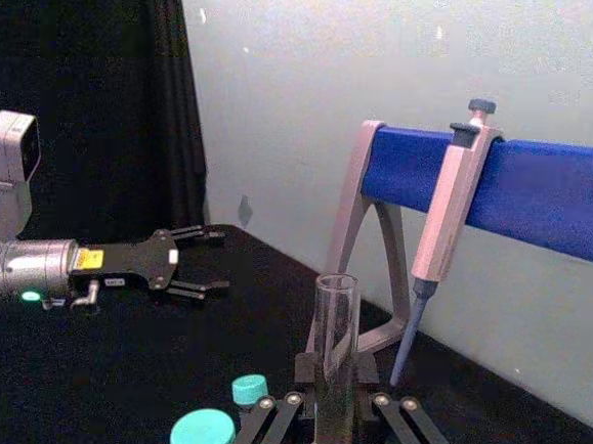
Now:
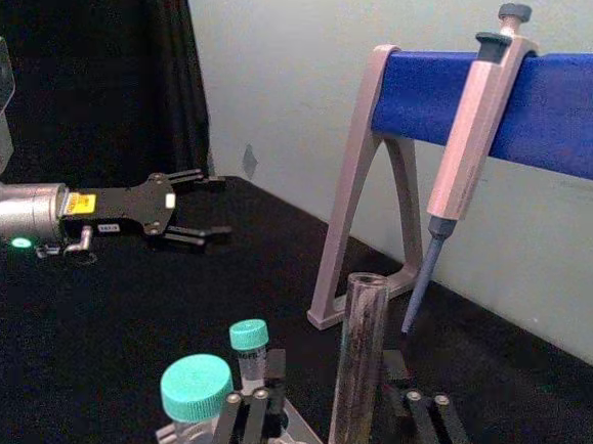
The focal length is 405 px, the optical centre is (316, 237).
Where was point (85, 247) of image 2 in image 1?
[92, 300]
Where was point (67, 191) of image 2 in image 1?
[76, 247]
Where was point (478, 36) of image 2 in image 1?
[451, 126]
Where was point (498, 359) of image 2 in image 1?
[482, 410]
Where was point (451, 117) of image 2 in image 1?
[431, 189]
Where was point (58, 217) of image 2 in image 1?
[68, 272]
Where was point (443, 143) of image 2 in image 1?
[426, 212]
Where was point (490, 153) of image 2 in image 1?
[466, 223]
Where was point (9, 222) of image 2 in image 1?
[22, 276]
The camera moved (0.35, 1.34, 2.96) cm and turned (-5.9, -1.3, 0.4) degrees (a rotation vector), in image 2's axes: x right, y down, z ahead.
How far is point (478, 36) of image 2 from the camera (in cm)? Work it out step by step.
Match in image 1: (451, 126)
Lens distortion: small
With the camera's turn undone = (451, 126) rotated by (5.9, 1.3, -0.4) degrees = (465, 78)
Disparity in y = 78 − 36 = 42 px
Pixels from centre = 78 − 237 = -159 px
Depth = (focal length × move down − pixels from centre × move ahead) / disparity = (405 × 1.34 − (-159) × 2.96) / 42 = (542.7 − (-470.64)) / 42 = 1013.34 / 42 = 24.1 cm
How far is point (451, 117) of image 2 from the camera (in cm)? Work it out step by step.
Match in image 1: (431, 189)
Lens distortion: small
With the camera's turn undone = (431, 189) rotated by (5.9, 1.3, -0.4) degrees = (443, 145)
Disparity in y = 145 − 117 = 28 px
Pixels from centre = 145 − 237 = -92 px
Depth = (focal length × move down − pixels from centre × move ahead) / disparity = (405 × 1.34 − (-92) × 2.96) / 28 = (542.7 − (-272.32)) / 28 = 815.02 / 28 = 29.1 cm
